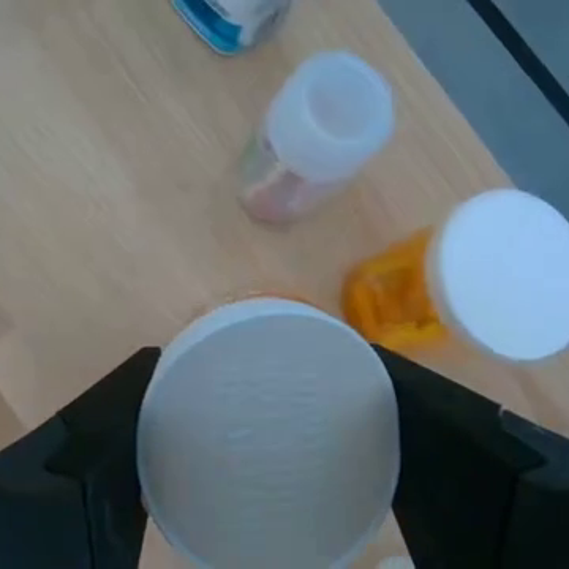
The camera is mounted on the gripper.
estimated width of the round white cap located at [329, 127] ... 3 centimetres
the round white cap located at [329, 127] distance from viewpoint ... 14 centimetres
